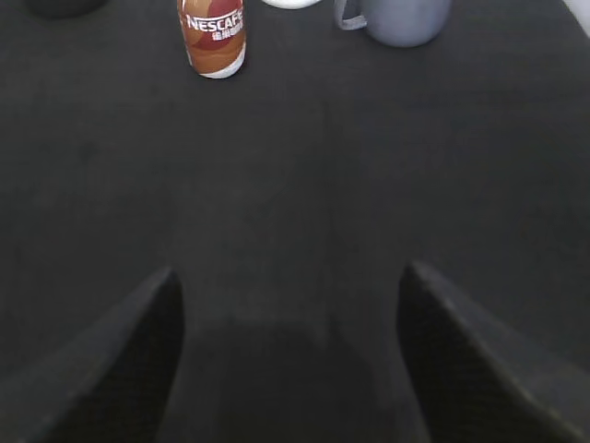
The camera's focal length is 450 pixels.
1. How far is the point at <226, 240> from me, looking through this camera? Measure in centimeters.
About 31.6 cm from the camera.
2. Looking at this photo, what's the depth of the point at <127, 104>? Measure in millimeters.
396 mm.
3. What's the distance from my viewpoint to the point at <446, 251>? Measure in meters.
Its depth is about 0.310 m.
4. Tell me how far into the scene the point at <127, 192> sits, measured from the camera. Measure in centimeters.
About 34.1 cm from the camera.
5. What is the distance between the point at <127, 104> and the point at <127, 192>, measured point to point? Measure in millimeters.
Best guess: 97 mm.
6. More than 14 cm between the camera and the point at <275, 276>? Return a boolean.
true
